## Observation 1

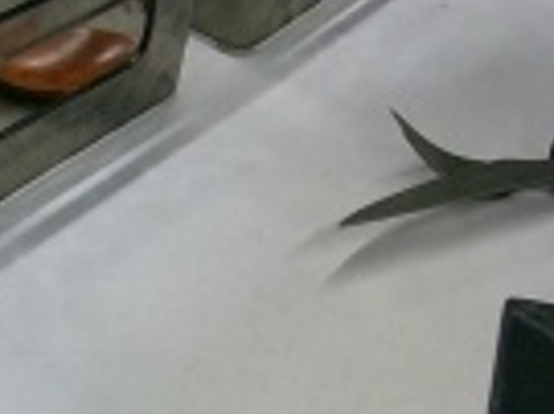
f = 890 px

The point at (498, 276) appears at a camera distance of 33.9cm.
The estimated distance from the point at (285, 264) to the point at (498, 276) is 7.8cm.
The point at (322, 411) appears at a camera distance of 27.3cm.
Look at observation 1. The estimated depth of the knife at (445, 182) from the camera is 36.8cm.
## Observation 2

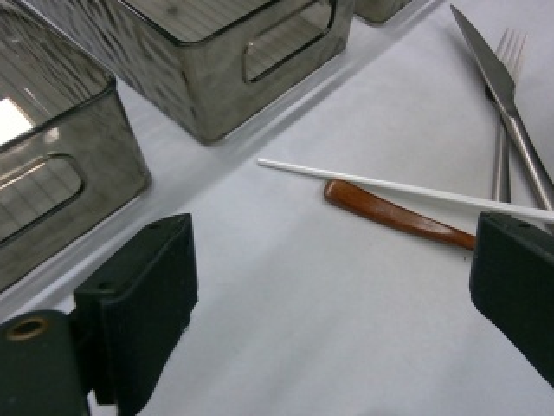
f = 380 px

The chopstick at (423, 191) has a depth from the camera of 23.0cm.
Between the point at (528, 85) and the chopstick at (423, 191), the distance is 15.2cm.
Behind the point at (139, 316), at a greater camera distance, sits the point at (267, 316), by 12.3cm.
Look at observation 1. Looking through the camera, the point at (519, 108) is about 42.3cm away.
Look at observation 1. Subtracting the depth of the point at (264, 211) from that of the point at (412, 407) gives -5.1cm.
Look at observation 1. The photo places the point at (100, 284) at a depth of 28.8cm.
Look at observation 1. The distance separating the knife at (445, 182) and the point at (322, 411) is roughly 12.9cm.
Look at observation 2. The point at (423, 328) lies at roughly 19.1cm from the camera.
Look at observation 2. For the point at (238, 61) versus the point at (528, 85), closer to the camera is the point at (238, 61).
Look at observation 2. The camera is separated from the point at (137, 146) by 20.3cm.
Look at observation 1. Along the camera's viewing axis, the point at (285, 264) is 31.7cm out.
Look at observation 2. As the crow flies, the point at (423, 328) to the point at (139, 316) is 16.4cm.
